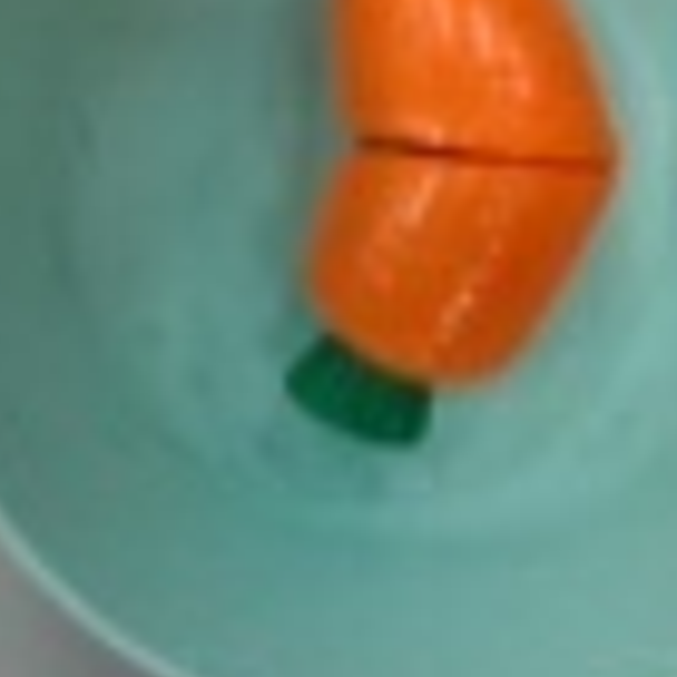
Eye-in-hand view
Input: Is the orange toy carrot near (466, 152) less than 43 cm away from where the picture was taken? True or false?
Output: true
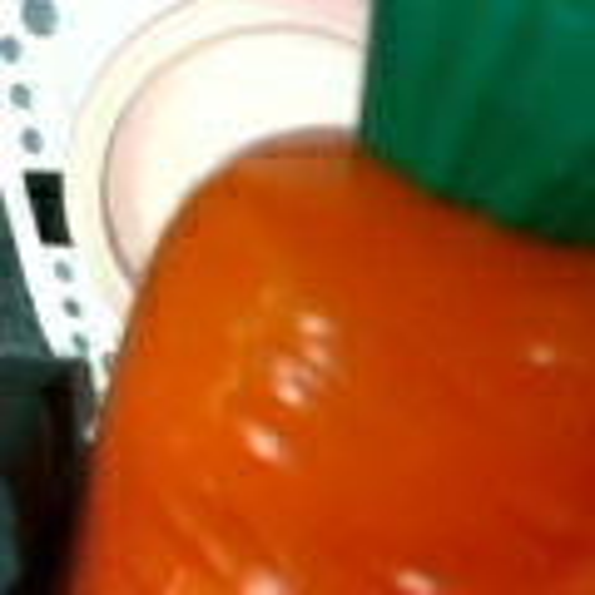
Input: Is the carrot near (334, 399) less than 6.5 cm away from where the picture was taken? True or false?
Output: true
